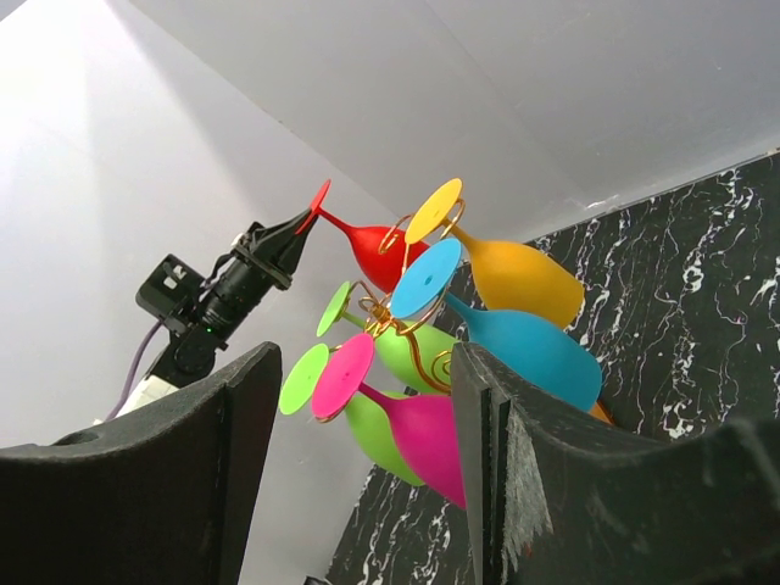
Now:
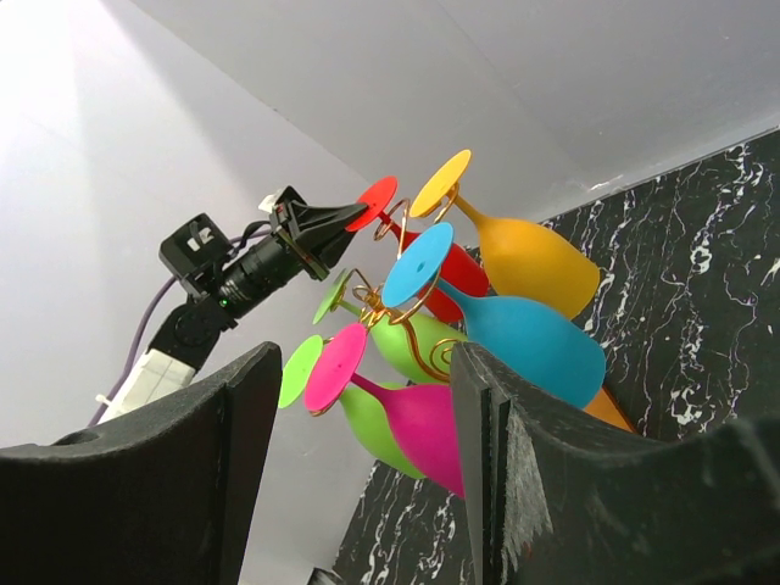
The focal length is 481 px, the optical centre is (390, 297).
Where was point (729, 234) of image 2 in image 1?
[720, 255]
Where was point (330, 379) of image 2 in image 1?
[338, 387]
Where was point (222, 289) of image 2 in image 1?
moved
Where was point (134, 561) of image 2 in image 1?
on the gripper
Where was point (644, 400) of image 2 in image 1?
[637, 414]
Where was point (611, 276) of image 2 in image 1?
[606, 292]
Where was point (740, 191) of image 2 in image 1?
[731, 214]
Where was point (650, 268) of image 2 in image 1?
[644, 286]
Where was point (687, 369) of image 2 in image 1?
[679, 385]
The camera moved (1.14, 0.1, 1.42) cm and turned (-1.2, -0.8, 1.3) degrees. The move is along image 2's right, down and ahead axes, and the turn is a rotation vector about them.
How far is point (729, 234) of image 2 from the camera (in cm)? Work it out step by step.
Same point in image 1: (720, 255)
Lens distortion: small
Corrected for the turn = (720, 255) rotated by (1.2, 0.8, -1.3) degrees = (730, 237)
Parallax in y = 237 - 234 = 3 px, too small to triangulate
Estimated depth ≈ 55.8 cm
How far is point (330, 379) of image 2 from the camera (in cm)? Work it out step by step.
Same point in image 1: (338, 387)
Lens distortion: small
Corrected for the turn = (338, 387) rotated by (1.2, 0.8, -1.3) degrees = (347, 378)
Parallax in x = 347 - 330 = 17 px
Pixels from centre = 347 - 390 = -43 px
Depth = (focal length * move right - pixels from centre * move ahead) / parallax = (481 * 1.14 - (-43) * 1.42) / 17 = (548.34 - (-61.06)) / 17 = 609.4 / 17 = 35.8 cm
